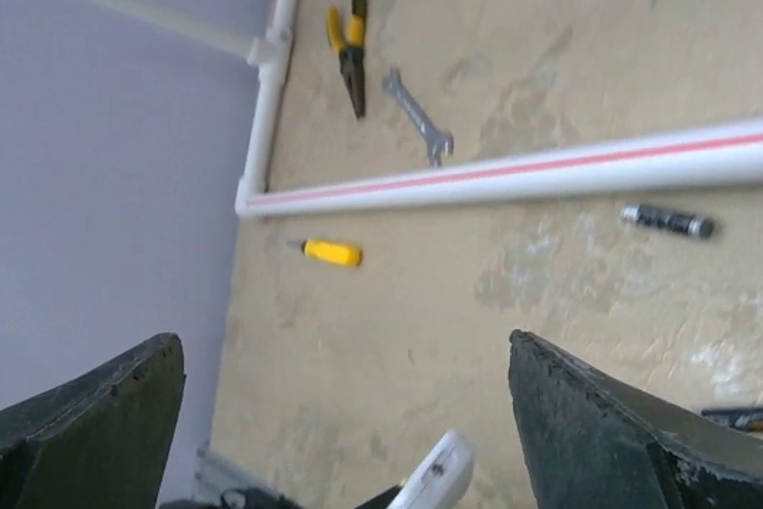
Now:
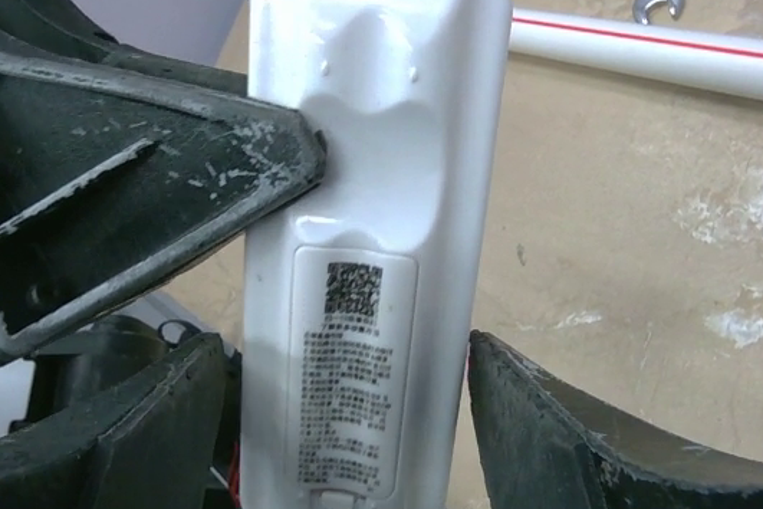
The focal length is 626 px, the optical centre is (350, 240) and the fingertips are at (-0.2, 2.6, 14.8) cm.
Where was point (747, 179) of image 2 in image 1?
[505, 255]
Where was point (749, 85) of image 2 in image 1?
[491, 194]
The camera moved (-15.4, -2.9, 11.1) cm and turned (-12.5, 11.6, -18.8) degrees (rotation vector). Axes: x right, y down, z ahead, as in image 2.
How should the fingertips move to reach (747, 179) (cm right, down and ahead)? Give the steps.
In image 1: (505, 255)
Lens distortion: small
With the camera's turn undone = (505, 255) rotated by (12.5, -11.6, 18.8) degrees = (387, 149)
Shift in x = 387 - 747 = -360 px
Pixels from centre = 387 - 350 = 37 px
Depth = (focal length × move right - pixels from centre × move ahead) / shift = (626 × (-15.4) - 37 × 11.1) / (-360) = (-9640.4 - 410.7) / (-360) = -10051.1 / (-360) = 27.9 cm
Right of the camera ≈ 17.9 cm
Down from the camera ≈ -2.8 cm
From the fingertips = (right, down, depth) - fingertips = (17.9, -2.8, 27.9) - (-0.2, 2.6, 14.8) = (18.1, -5.4, 13.1) cm
Between the fingers? no
